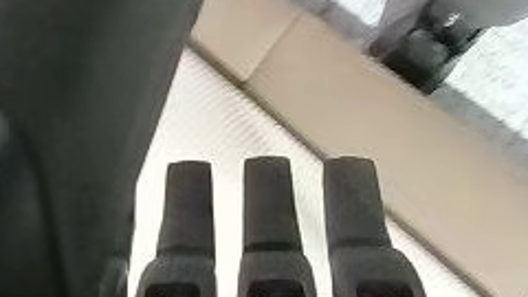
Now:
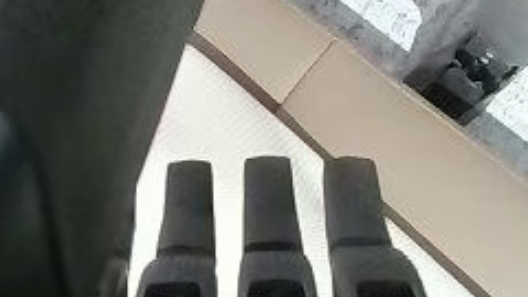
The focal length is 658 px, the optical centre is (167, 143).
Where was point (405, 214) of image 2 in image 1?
[388, 199]
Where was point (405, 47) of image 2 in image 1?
[375, 24]
